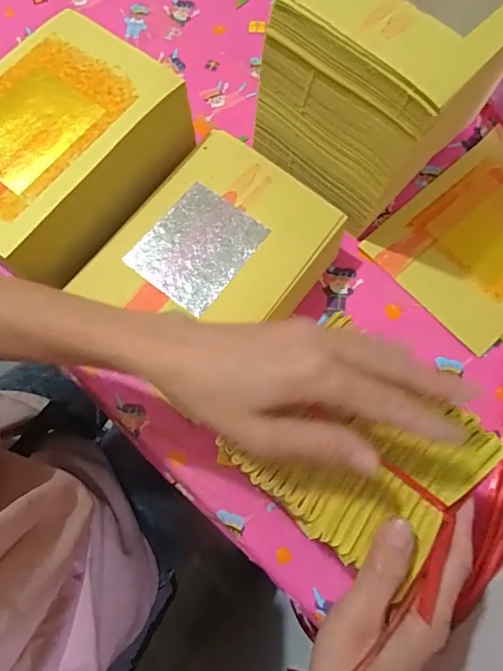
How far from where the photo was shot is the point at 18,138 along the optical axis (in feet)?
1.263

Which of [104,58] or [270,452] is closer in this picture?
[270,452]

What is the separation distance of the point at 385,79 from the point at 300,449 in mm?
274

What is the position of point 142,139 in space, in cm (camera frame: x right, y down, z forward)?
(-9.8, -17.8, 40.5)

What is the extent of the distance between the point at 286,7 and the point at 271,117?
11.4 centimetres

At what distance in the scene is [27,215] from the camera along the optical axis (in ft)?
1.196

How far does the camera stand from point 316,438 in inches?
9.58

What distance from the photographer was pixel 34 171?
0.377 meters

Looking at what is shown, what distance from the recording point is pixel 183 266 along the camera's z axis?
42.2 centimetres

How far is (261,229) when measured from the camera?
1.419ft

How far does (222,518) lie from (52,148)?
0.361 m

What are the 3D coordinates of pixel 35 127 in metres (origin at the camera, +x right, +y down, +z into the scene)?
(-0.190, -0.183, 0.387)

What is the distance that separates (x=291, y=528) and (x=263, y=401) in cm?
23.6

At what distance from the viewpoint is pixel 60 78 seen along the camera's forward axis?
0.403 meters

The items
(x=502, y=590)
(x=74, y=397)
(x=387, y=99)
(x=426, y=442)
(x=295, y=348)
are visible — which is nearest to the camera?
(x=295, y=348)

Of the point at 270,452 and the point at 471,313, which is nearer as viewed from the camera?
the point at 270,452

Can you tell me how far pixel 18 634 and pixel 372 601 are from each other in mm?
182

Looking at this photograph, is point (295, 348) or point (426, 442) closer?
point (295, 348)

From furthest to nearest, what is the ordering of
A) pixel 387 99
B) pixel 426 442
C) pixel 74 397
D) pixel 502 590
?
pixel 74 397 → pixel 502 590 → pixel 387 99 → pixel 426 442

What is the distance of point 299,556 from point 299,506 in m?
0.166

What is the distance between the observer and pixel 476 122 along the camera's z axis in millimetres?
554

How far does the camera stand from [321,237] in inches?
17.03

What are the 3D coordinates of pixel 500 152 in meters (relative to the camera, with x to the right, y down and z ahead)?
(0.278, -0.208, 0.537)
